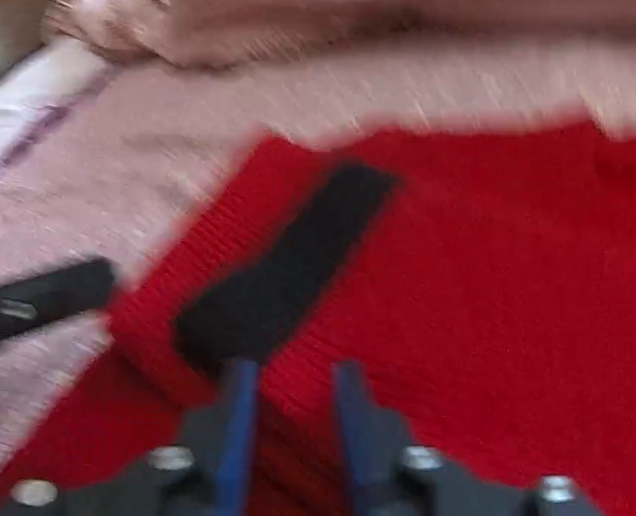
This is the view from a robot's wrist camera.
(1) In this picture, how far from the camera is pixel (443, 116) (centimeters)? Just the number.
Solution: 25.6
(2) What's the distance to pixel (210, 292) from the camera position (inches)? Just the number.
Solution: 6.3
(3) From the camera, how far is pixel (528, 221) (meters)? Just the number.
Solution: 0.151
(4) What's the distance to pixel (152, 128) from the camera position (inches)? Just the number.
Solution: 15.2
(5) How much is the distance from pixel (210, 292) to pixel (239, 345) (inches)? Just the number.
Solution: 1.1
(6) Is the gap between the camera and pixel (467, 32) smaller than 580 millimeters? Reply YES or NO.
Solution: YES
